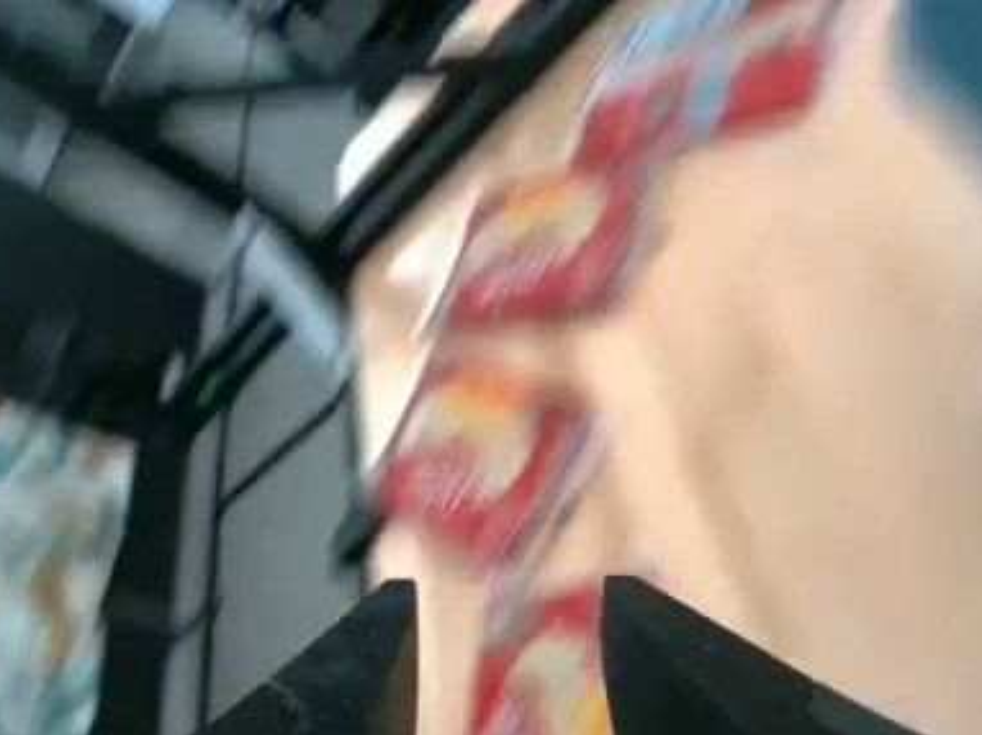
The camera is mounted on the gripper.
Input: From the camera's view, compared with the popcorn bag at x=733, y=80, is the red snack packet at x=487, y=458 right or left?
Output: left
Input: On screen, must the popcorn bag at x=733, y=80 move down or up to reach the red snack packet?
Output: down
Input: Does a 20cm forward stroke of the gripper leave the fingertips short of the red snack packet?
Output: yes
